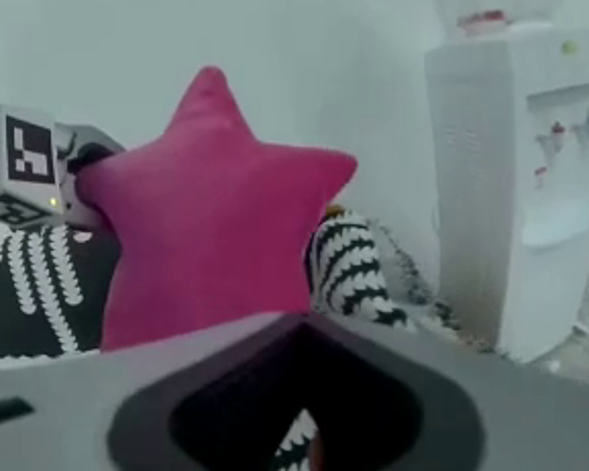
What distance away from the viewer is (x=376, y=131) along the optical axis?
24.93 inches

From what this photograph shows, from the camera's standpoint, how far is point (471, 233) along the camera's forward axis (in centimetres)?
63.1

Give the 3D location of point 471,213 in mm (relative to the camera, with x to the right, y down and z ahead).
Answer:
(379, -36, 603)

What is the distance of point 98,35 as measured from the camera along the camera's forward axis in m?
0.470

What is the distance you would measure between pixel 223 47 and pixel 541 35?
56.8 centimetres

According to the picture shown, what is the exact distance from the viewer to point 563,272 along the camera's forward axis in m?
0.561

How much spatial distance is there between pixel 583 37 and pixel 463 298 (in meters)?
0.655

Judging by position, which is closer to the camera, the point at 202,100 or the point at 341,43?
the point at 202,100

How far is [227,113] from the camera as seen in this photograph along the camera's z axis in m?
0.324

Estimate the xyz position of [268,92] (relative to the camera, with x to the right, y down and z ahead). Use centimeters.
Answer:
(-5.6, -28.1, 56.7)

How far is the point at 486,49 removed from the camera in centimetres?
38.7

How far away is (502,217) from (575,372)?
534mm

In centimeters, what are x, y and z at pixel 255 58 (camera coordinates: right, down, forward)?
(-8.1, -34.2, 53.4)

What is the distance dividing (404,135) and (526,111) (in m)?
0.290

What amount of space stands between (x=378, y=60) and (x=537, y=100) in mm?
330

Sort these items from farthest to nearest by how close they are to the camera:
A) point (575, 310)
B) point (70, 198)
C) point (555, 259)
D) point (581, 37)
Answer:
point (575, 310)
point (555, 259)
point (581, 37)
point (70, 198)

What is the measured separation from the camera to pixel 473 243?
632mm

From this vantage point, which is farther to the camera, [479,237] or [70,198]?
[479,237]

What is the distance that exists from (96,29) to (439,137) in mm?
773

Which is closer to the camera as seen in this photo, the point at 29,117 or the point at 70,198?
the point at 29,117

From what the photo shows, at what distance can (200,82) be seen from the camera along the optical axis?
0.341m

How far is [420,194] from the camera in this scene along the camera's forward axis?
719 mm

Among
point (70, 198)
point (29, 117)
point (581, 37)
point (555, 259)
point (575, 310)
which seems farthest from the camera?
point (575, 310)
